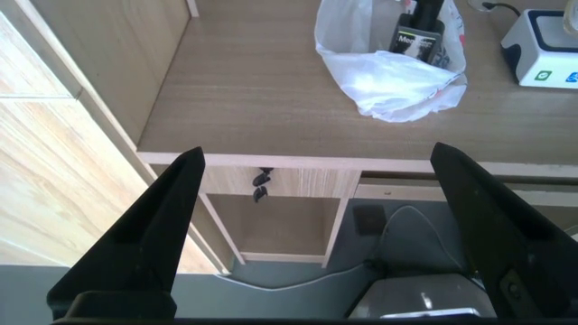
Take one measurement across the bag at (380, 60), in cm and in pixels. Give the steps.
Actual size ≈ 19.5 cm
Edges: (323, 60), (464, 60)
Size in the image = 464 - 323 = 141 px
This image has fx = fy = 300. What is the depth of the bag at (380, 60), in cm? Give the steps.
Depth = focal length * actual size / size in the image = 300 * 19.5 / 141 = 41.5 cm
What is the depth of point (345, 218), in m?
1.09
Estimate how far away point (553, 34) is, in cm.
44.5
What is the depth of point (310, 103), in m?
0.45
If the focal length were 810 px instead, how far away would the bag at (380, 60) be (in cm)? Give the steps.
Depth = focal length * actual size / size in the image = 810 * 19.5 / 141 = 112.0 cm
